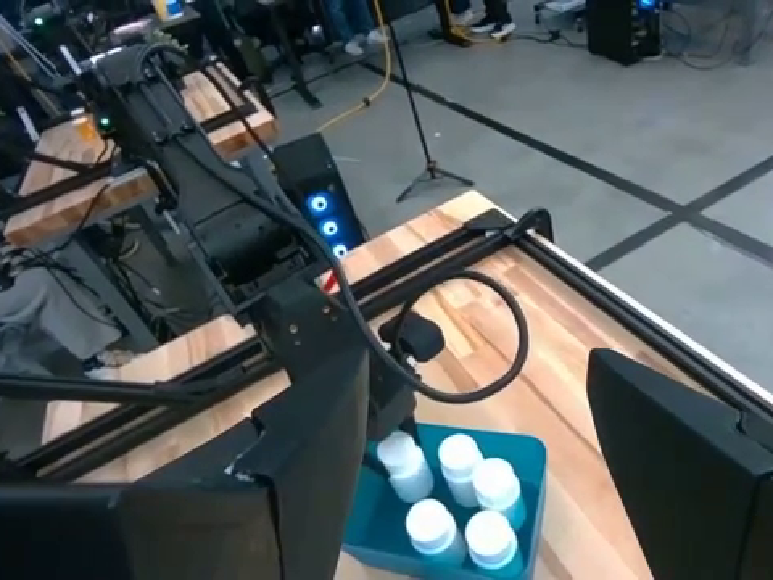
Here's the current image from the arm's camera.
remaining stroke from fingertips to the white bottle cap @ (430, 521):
0.24 meters
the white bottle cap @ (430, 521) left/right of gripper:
left
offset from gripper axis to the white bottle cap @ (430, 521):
left by 0.02 meters / down by 0.28 meters
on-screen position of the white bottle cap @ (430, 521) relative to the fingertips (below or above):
below
